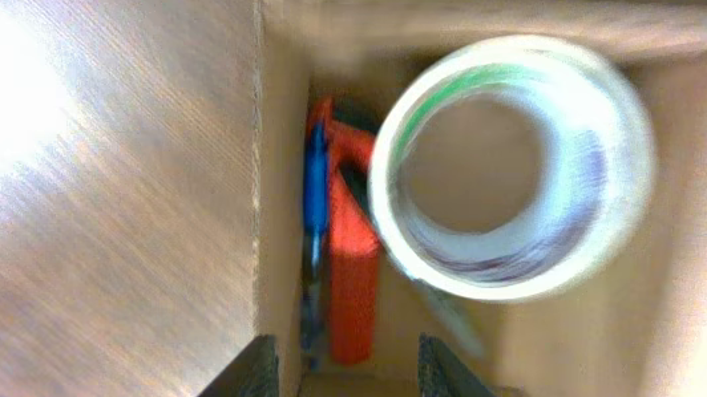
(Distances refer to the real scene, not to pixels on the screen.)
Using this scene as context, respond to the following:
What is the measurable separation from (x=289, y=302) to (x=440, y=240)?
82 millimetres

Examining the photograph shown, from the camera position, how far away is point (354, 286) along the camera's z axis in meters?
0.230

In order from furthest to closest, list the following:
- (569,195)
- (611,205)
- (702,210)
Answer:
(702,210) → (569,195) → (611,205)

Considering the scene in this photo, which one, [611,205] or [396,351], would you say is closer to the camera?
[611,205]

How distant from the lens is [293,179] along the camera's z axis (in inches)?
7.80

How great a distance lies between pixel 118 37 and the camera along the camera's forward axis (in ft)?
0.708

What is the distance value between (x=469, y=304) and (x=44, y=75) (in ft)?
0.848

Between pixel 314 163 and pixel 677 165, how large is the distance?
0.184m

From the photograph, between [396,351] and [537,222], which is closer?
[537,222]

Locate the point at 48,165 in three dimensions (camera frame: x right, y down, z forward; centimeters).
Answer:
(-16.7, -1.8, 23.3)

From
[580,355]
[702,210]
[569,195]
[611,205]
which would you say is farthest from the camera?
[580,355]

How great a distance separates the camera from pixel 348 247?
0.733 ft

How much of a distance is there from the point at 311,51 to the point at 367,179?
0.227ft

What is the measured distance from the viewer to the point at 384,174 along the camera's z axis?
17.4cm

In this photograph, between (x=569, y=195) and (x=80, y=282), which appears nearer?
(x=569, y=195)

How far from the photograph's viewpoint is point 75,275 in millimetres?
248

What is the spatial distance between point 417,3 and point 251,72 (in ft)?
0.289

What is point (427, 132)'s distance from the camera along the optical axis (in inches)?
8.67

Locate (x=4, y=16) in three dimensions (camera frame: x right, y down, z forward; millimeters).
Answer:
(-178, -93, 216)

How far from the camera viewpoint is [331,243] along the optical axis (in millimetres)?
224

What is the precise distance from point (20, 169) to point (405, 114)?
0.707 feet

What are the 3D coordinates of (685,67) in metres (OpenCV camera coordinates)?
(0.160, -0.064, 0.208)

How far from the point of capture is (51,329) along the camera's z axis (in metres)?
0.258
